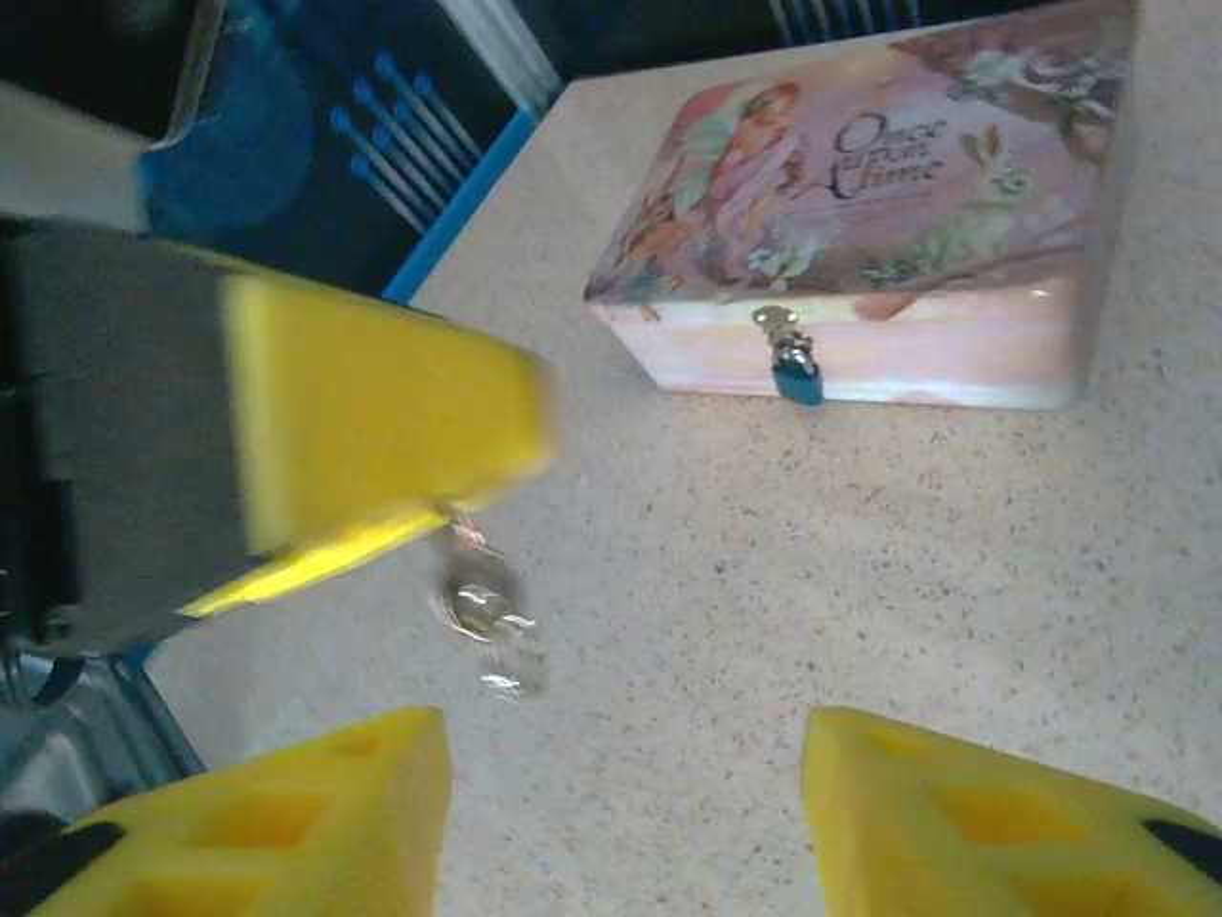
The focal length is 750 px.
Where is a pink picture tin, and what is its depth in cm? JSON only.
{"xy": [898, 172], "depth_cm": 34.7}
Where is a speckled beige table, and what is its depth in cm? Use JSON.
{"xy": [917, 574], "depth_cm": 33.5}
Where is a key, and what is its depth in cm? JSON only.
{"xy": [478, 602], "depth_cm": 11.3}
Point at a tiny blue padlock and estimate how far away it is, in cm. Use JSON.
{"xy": [797, 373], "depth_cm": 38.3}
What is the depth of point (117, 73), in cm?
12.6
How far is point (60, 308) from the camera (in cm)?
9.7
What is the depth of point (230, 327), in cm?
9.0
